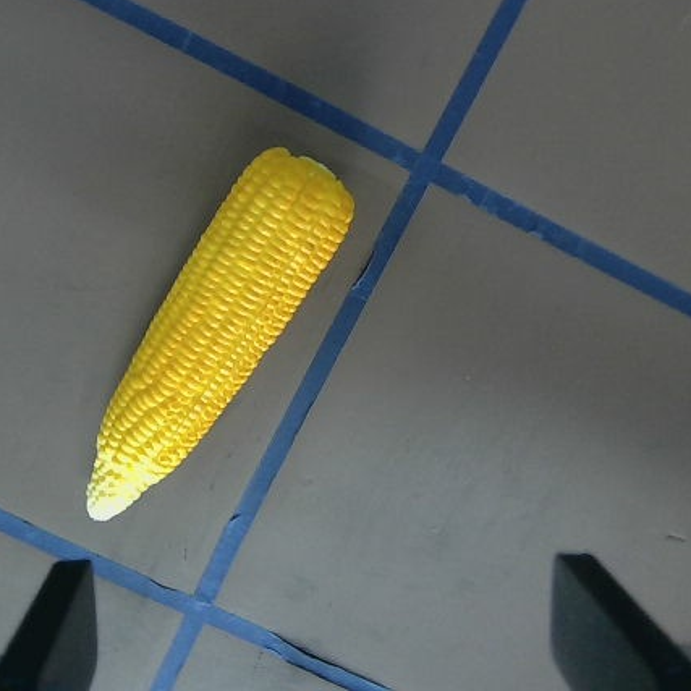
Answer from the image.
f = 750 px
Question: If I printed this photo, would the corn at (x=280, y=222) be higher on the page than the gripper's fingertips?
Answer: yes

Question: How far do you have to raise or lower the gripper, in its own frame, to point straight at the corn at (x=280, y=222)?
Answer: up: 0.076 meters

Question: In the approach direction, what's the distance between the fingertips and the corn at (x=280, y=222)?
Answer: 0.145 meters

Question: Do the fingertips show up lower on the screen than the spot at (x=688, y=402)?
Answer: yes

